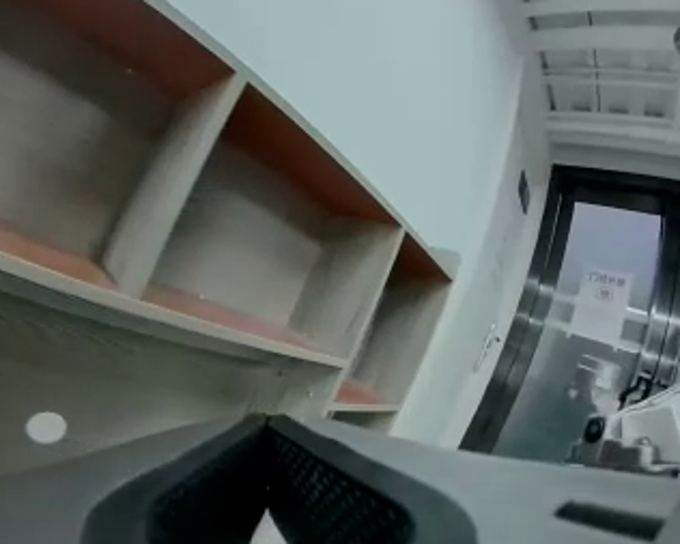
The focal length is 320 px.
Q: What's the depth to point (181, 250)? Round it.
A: 36 centimetres
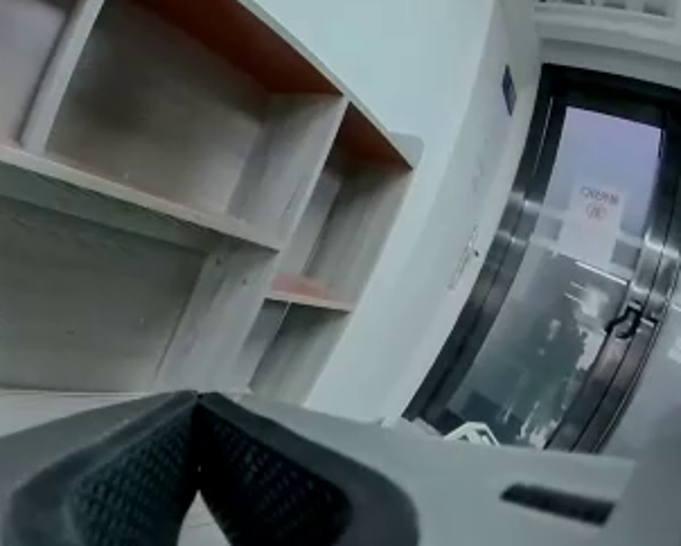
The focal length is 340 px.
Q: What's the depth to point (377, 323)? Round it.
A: 116 centimetres
